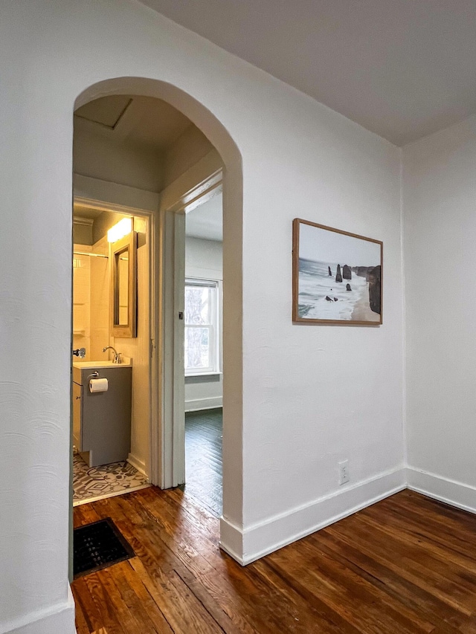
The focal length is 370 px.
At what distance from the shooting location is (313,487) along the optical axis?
6.74 feet

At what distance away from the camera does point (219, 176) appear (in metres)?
2.21

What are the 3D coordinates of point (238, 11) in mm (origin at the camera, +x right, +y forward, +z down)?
(2, 1568, -1289)

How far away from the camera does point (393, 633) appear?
134cm

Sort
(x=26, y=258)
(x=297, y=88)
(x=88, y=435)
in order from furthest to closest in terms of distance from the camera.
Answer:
1. (x=88, y=435)
2. (x=297, y=88)
3. (x=26, y=258)

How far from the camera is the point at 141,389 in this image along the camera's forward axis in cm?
298

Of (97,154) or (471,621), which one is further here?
(97,154)

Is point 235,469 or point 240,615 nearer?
point 240,615

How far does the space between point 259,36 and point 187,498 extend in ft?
8.71

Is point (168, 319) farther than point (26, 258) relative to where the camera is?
Yes

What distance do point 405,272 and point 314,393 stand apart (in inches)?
49.5

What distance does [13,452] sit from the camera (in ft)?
4.09

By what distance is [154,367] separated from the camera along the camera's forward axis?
2.77 metres

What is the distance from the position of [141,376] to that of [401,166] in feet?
8.36

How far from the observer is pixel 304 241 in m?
2.05

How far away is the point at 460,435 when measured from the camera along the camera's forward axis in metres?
2.38

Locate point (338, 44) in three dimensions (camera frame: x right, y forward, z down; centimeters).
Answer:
(47, 175, -129)

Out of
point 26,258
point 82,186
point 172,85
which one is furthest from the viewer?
point 82,186

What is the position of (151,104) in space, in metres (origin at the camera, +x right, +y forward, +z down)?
(-0.52, 2.22, -1.27)

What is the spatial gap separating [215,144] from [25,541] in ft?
6.15

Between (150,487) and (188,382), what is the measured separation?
284 centimetres

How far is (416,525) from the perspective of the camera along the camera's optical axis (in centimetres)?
211

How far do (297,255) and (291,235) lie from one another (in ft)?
0.36
